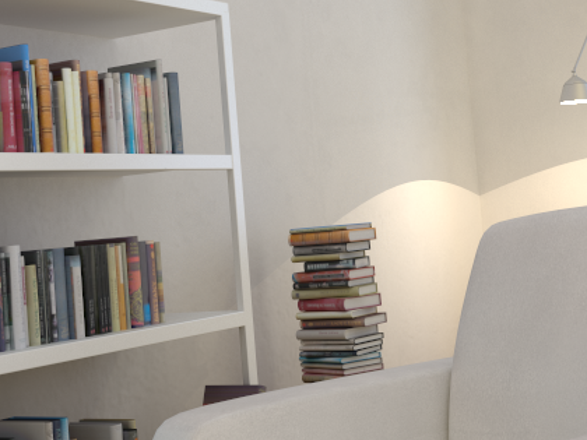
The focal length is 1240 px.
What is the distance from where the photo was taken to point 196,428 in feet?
6.68

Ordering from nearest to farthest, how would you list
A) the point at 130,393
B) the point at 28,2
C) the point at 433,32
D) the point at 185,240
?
the point at 28,2
the point at 130,393
the point at 185,240
the point at 433,32

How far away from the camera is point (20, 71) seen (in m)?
3.04

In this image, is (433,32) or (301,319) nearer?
(301,319)

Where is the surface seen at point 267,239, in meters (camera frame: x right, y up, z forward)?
(-0.10, -0.07, 4.66)

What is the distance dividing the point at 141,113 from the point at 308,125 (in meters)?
1.59

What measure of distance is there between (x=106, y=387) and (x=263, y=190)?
112 cm

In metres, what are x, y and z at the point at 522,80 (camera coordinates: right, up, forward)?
(1.16, 0.71, 6.21)

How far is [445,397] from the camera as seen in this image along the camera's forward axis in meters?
2.35

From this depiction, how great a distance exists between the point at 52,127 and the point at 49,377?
86 cm

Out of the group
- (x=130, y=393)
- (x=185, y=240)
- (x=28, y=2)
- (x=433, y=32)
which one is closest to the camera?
(x=28, y=2)

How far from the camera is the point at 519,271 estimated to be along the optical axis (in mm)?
2270

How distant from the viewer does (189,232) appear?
14.0 ft

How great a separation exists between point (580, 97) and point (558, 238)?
3.29 meters

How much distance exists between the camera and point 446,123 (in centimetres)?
609

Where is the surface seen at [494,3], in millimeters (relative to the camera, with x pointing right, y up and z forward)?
(1028, 1109, 6265)

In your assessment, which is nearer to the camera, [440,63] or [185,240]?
[185,240]

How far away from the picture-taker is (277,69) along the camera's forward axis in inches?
189

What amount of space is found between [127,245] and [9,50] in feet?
2.03

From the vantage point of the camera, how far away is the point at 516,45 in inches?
245

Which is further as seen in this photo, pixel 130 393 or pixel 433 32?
pixel 433 32

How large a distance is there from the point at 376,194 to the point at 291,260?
1111 millimetres

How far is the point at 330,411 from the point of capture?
219cm
